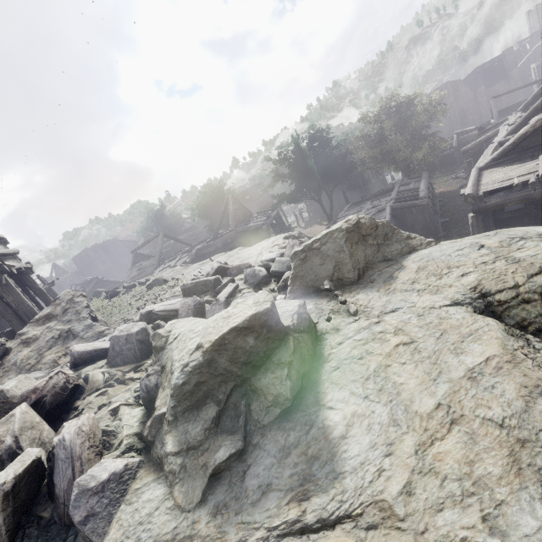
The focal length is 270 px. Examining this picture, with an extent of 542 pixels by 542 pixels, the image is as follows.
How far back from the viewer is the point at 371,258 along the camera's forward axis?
3.18 m

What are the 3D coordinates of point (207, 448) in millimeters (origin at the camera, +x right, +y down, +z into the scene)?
(-407, 1130, 1726)

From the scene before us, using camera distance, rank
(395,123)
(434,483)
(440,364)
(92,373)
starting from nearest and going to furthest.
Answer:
(434,483) < (440,364) < (92,373) < (395,123)

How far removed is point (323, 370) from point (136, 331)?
2526 millimetres

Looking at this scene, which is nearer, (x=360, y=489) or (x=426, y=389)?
(x=360, y=489)

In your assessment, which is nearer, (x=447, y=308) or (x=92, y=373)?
(x=447, y=308)

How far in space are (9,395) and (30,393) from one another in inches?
21.2

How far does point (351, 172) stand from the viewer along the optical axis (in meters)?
34.7

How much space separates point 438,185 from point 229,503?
40.2 meters

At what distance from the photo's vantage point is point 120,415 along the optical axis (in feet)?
8.17

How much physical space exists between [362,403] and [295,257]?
2.22m

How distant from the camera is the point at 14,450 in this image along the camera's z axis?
2.05 metres

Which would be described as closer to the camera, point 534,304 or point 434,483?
point 434,483

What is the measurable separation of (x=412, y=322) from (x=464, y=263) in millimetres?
837

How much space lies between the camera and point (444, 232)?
19078 mm

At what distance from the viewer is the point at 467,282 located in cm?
222

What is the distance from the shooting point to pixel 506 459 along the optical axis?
110cm

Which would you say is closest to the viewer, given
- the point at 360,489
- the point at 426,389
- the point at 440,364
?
the point at 360,489

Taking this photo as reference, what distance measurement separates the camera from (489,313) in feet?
6.51

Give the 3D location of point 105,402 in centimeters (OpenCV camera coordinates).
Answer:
(-167, 133, 274)

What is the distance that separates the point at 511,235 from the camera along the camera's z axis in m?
2.55

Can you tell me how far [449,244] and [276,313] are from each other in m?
2.25

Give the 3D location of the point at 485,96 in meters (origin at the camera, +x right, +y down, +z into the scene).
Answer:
(42.83, -34.72, 54.06)
